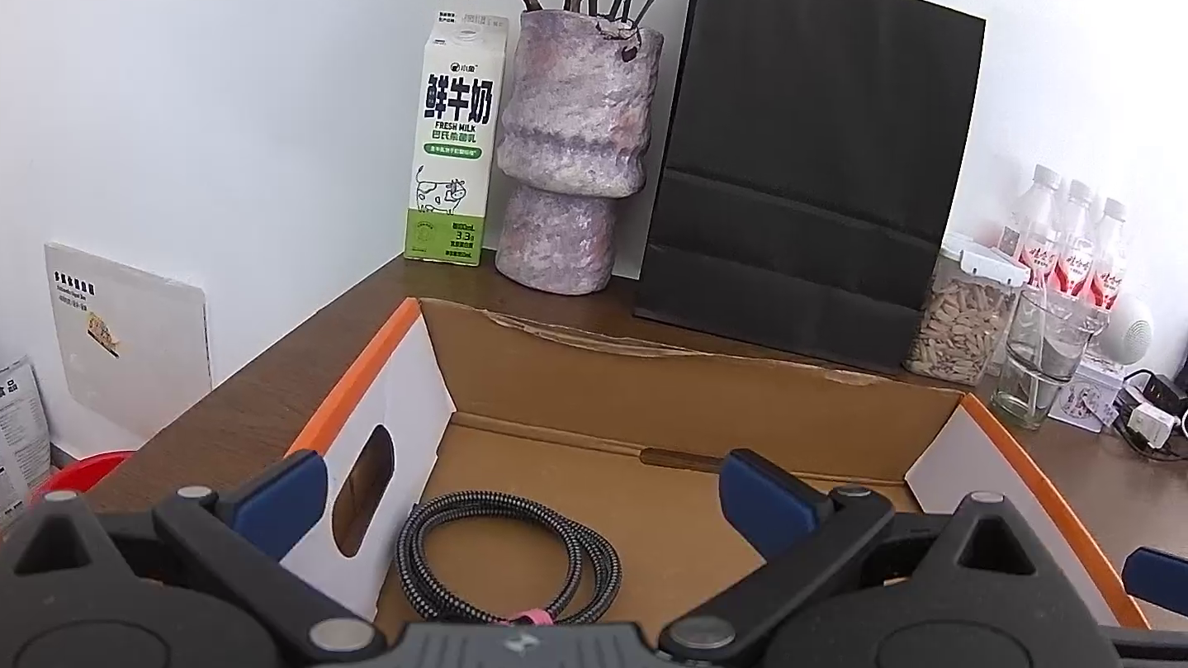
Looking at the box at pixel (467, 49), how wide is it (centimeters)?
7.0 centimeters
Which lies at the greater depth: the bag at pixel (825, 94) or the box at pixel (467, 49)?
the box
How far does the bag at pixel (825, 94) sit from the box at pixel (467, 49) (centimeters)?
30.7 centimeters
